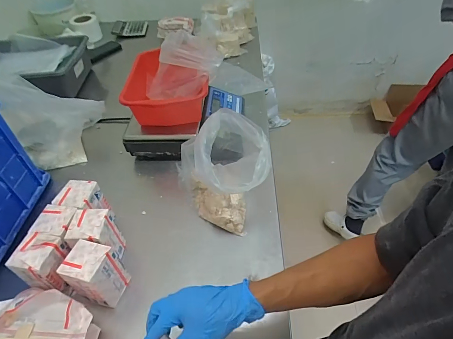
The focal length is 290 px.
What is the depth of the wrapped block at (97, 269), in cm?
53.3
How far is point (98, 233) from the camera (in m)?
0.546
